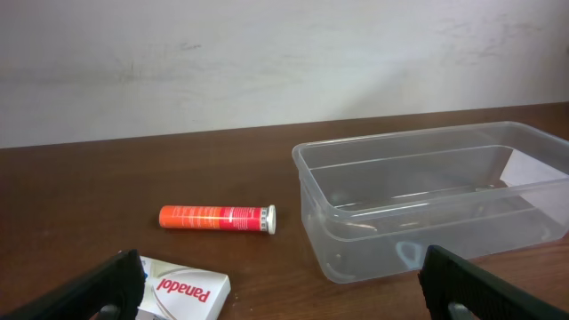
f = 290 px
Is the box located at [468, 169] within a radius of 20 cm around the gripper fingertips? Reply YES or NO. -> NO.
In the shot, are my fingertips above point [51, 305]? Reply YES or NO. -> YES.
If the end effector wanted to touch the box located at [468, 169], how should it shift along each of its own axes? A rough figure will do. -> Right 26 cm, down 12 cm and forward 29 cm.
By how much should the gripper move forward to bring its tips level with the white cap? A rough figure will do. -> 20 cm.
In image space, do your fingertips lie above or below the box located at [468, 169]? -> Below.
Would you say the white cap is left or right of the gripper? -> Left.
